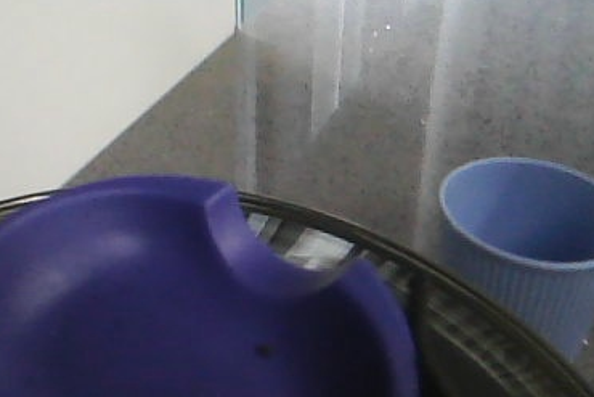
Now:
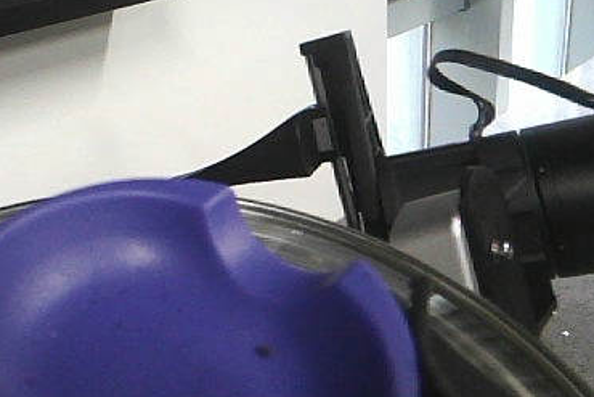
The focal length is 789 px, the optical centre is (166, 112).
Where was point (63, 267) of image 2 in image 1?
moved
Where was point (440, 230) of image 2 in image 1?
out of view
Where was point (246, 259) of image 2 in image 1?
moved
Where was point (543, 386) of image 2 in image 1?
on the gripper
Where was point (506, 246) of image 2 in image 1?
out of view
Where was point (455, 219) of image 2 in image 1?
out of view
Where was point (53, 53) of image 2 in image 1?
out of view
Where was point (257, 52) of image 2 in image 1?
out of view
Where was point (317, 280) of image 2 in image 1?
on the gripper
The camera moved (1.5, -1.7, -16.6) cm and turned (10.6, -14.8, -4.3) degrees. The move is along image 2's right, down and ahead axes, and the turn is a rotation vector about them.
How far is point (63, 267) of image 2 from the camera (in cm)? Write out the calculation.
In image 1: it moved, so can't triangulate
Depth by eye ≈ 11.7 cm
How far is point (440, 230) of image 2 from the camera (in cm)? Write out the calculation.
In image 1: out of view, so can't triangulate
Depth by eye ≈ 22.8 cm
